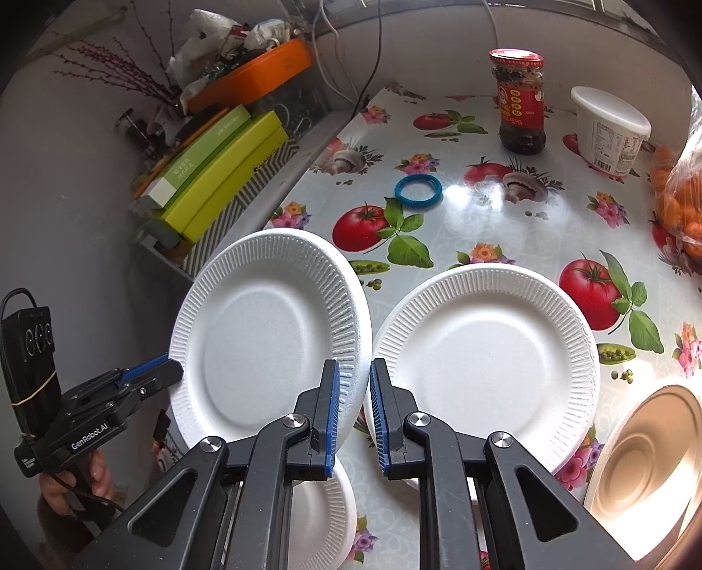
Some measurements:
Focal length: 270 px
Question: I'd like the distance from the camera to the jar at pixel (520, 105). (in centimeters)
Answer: Along the camera's viewing axis, the jar at pixel (520, 105) is 20.2 centimeters out.

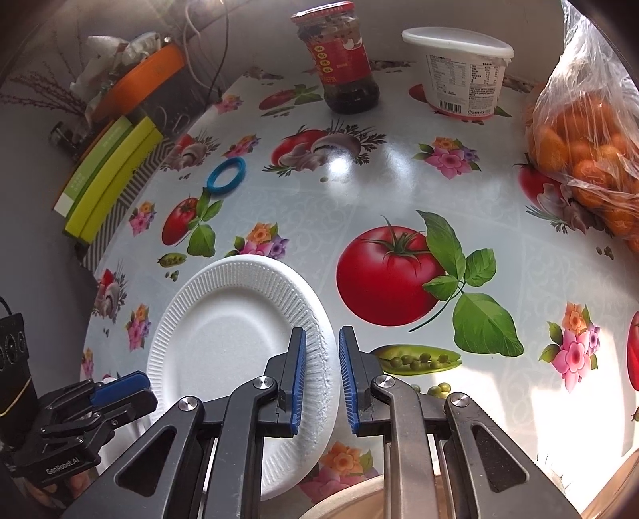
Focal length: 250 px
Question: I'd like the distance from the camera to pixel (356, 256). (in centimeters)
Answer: Along the camera's viewing axis, pixel (356, 256) is 16.2 centimeters out.

